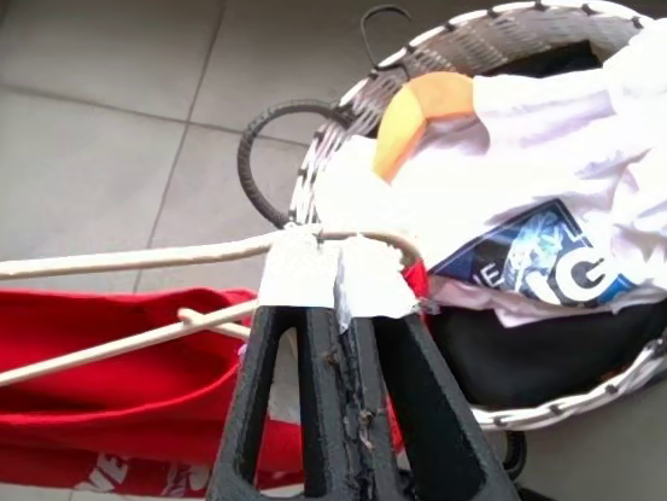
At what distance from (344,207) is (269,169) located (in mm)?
488

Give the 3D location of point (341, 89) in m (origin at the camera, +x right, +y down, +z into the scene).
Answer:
(0.009, -0.232, 1.156)

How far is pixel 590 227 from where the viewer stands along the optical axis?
0.62 metres

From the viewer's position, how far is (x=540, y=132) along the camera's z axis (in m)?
0.65

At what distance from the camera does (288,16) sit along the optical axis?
4.035 feet

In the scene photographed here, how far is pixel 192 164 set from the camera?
1.27m

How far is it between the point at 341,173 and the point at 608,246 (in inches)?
9.75

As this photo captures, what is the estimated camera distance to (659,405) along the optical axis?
2.879ft

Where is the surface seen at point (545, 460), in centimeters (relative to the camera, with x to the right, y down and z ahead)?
(24.3, 24.3, 91.6)

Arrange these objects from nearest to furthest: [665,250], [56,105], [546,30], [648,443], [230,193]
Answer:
[665,250]
[546,30]
[648,443]
[230,193]
[56,105]

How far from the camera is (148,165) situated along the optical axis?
1316mm

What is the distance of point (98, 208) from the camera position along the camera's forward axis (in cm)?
135.6

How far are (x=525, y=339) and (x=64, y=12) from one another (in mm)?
1220

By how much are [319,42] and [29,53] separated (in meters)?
0.68

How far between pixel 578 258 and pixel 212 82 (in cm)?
81.6

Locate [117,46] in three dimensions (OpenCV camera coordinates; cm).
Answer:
(-39.3, -36.9, 140.9)

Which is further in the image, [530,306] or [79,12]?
[79,12]

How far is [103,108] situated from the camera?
1.40 metres

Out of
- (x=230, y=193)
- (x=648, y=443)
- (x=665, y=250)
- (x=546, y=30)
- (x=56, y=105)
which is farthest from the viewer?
(x=56, y=105)

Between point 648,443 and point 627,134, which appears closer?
point 627,134

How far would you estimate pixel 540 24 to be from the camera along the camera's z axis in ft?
2.23

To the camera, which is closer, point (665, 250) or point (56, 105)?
point (665, 250)

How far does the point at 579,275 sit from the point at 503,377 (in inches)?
3.95
